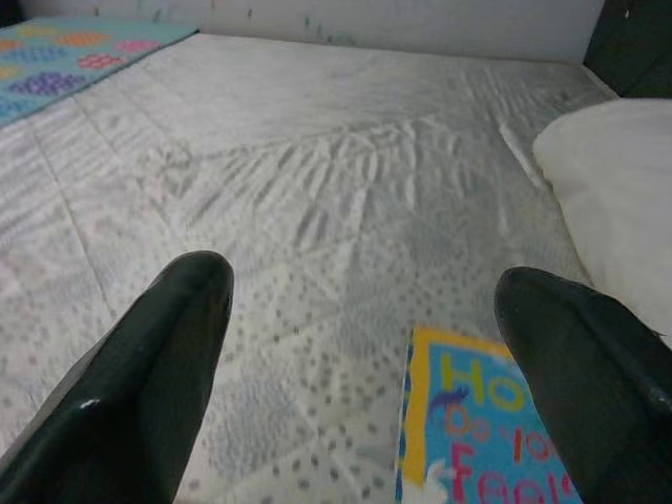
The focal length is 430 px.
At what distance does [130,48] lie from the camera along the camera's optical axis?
1.166 meters

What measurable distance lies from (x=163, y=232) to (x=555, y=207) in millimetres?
550

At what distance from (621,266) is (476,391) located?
200mm

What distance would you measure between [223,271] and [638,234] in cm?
45.1

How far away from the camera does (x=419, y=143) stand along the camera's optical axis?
77.9 centimetres

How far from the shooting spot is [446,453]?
323mm

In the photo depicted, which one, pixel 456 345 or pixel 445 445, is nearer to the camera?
pixel 445 445

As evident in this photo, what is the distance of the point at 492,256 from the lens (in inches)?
20.81

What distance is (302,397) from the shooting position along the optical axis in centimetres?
35.8

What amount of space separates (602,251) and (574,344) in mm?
461

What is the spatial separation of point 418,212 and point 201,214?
0.293 m

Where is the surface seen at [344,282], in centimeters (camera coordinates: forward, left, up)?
(47.3, -0.5, -3.3)

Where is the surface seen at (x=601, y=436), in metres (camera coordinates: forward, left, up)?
(0.068, -0.041, -0.029)

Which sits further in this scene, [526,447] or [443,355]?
[443,355]

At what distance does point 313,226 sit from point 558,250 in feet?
1.034

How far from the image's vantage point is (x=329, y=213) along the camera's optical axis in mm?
580

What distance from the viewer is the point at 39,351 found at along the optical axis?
38.4cm

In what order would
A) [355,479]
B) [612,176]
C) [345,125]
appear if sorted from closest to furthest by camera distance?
[355,479], [612,176], [345,125]

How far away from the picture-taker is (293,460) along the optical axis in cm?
31.7

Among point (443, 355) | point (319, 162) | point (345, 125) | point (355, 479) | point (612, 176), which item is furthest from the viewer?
point (345, 125)

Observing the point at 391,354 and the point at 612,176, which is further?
the point at 612,176

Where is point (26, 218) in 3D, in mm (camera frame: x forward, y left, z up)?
(543, 398, 43)

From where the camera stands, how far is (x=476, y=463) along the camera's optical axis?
31.8cm
